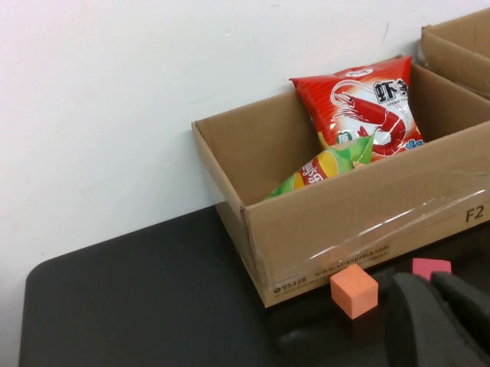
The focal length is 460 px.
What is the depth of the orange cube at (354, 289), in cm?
49.0
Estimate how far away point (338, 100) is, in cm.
60.7
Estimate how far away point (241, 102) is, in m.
0.643
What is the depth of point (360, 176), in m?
0.464
